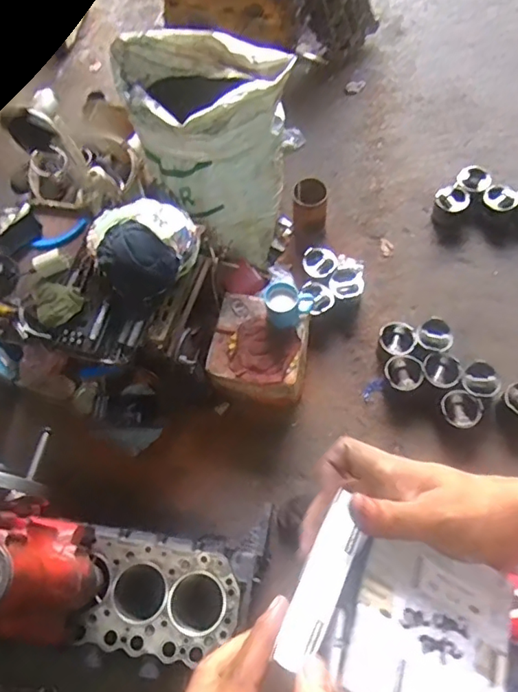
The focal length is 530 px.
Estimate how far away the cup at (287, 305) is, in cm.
126.5
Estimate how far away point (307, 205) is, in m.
1.506
